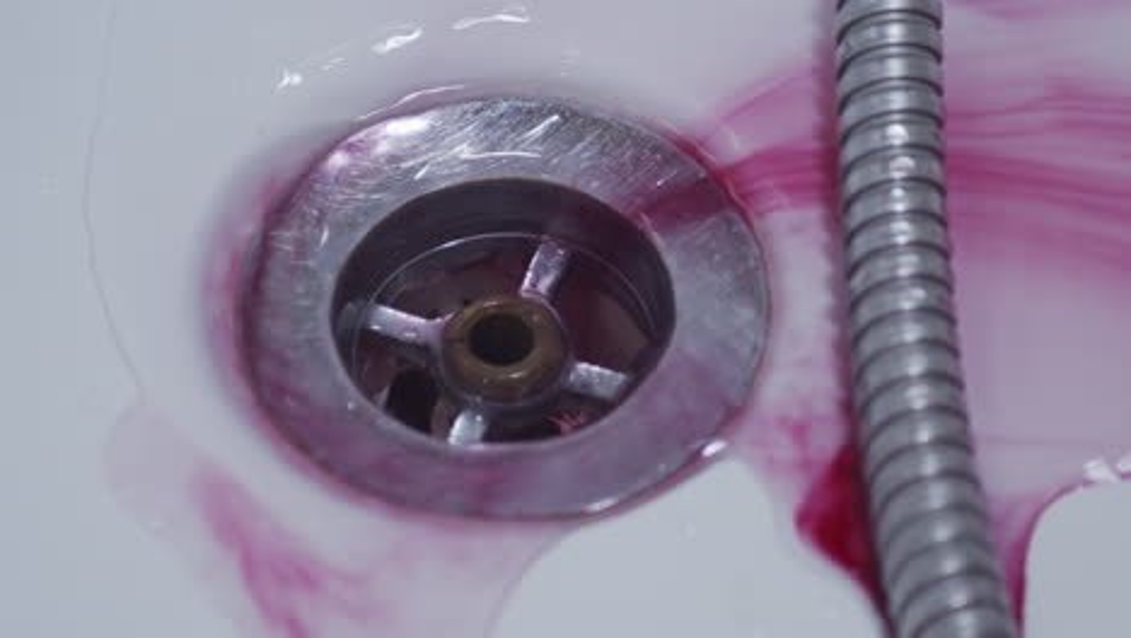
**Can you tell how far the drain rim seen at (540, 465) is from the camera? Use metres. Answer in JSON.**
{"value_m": 0.268}

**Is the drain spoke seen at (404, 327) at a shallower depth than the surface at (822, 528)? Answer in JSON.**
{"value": false}

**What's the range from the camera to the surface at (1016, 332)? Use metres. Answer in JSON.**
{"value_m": 0.270}

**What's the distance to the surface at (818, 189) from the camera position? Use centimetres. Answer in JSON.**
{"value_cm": 28.6}

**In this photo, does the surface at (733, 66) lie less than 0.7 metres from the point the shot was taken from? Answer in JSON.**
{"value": true}

